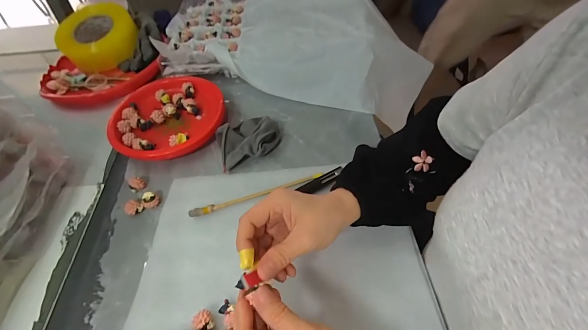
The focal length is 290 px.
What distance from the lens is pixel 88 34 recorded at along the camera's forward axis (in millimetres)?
644

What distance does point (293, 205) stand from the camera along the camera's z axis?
269mm

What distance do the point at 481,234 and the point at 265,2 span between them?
586 mm

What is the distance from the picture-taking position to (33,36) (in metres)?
0.774

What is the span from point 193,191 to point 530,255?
1.196ft

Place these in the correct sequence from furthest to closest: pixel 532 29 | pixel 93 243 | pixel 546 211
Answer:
pixel 532 29
pixel 93 243
pixel 546 211

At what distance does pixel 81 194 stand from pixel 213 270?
0.243 m

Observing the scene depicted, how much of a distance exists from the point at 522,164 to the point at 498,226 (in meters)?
0.047

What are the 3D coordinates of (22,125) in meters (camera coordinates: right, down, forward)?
(-0.354, -0.052, 0.380)

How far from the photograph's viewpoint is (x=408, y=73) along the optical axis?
0.559m

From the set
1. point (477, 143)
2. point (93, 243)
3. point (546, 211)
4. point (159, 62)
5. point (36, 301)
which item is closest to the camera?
point (546, 211)

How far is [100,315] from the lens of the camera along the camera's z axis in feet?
1.047

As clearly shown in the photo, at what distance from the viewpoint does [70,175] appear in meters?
0.437

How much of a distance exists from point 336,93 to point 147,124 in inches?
12.44

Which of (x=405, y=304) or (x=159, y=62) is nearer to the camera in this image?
(x=405, y=304)

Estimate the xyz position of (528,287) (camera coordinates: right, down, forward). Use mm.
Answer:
(153, 80, 193)

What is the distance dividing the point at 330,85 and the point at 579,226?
1.298ft

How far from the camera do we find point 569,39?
7.88 inches

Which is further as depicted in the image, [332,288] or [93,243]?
[93,243]

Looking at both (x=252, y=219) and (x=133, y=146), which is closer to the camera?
(x=252, y=219)

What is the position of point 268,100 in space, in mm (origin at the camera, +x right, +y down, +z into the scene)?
(-46, -113, 510)

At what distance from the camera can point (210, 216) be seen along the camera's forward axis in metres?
0.379

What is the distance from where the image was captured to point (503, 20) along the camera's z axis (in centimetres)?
102.8
